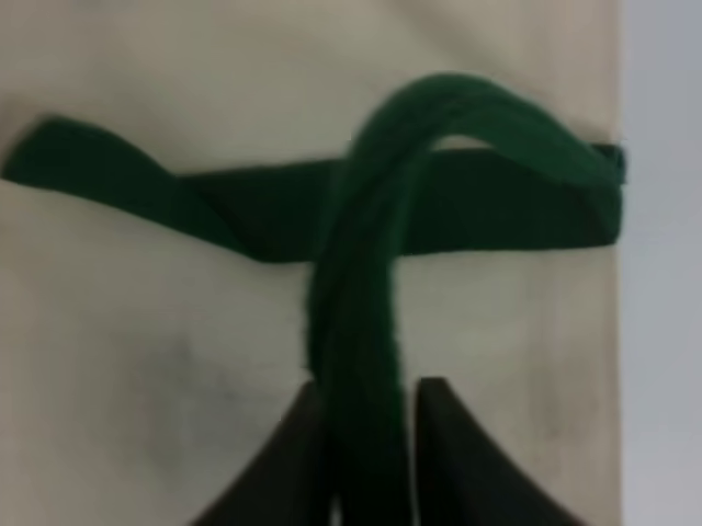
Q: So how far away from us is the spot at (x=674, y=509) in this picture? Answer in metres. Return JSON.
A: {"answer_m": 0.339}
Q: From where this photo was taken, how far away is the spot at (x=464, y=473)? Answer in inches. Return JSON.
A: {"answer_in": 3.5}
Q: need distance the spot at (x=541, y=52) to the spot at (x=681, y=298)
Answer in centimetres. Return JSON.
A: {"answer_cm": 14.4}
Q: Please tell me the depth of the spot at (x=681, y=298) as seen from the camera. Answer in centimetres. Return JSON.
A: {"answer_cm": 34.3}
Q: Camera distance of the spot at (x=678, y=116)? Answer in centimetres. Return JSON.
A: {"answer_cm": 33.9}
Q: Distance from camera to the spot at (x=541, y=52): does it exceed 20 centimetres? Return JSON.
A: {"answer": true}
